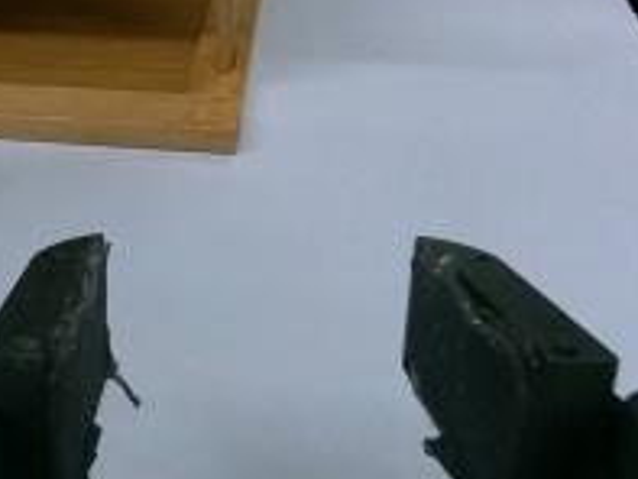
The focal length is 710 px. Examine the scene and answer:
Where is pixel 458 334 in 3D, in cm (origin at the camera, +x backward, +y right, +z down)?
(-8.7, 1.6, 1.1)

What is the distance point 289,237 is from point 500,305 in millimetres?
125

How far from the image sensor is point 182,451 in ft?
0.50

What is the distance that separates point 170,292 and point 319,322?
0.04 m

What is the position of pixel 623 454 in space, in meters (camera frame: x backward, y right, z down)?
(-0.072, 0.028, 0.020)

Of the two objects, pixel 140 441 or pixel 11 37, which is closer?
pixel 140 441

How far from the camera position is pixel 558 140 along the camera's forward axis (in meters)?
0.25

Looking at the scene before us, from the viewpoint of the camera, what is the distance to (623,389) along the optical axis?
7.05 inches

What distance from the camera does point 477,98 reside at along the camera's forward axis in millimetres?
268

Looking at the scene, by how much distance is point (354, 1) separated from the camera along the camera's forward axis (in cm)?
32.0

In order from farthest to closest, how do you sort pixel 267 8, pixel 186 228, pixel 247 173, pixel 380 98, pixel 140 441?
1. pixel 267 8
2. pixel 380 98
3. pixel 247 173
4. pixel 186 228
5. pixel 140 441

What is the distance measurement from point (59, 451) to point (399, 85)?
223 mm

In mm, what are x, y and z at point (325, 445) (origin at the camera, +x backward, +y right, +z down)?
(-158, 1, 46)

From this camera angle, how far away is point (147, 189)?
214 millimetres

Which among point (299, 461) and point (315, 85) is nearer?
point (299, 461)

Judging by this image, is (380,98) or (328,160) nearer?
(328,160)

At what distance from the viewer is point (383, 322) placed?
186 mm

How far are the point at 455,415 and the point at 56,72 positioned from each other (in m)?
0.21

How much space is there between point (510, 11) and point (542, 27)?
18 mm

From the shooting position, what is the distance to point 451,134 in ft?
0.82

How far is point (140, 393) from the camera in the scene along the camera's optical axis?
16.1 centimetres

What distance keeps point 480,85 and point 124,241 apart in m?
0.15

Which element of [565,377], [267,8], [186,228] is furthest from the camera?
[267,8]
